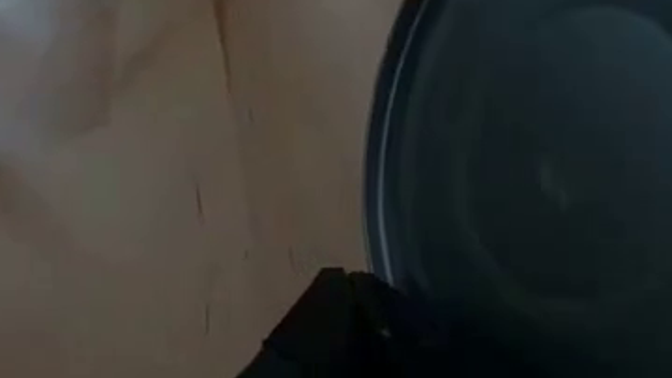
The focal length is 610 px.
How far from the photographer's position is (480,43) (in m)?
0.119

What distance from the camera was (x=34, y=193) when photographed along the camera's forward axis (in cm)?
18.4

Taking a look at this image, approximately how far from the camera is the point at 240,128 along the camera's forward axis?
0.573 feet

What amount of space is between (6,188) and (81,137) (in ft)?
0.095

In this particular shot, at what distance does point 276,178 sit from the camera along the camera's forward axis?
0.156 m

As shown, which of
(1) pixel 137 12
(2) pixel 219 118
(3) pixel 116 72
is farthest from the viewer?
(1) pixel 137 12

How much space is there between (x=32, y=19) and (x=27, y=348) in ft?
0.607

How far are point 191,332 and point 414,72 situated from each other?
0.243 ft

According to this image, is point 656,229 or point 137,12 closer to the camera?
point 656,229

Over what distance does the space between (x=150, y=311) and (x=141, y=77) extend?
3.93 inches

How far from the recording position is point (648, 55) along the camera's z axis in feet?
0.340

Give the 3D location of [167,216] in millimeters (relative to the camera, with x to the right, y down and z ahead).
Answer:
(-45, 7, 159)

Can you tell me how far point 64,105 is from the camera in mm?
213

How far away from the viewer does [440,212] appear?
12.2cm

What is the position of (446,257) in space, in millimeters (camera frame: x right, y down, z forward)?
(21, 13, 119)

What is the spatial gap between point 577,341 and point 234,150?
0.332 feet

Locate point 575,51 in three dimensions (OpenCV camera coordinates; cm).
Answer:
(4.2, -2.4, 11.0)

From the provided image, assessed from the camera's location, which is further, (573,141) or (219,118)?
(219,118)

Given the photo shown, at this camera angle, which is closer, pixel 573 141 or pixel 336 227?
pixel 573 141

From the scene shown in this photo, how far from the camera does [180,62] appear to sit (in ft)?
0.681

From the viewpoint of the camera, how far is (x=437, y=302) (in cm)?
11.7

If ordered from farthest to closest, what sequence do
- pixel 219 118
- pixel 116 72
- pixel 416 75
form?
pixel 116 72 > pixel 219 118 > pixel 416 75
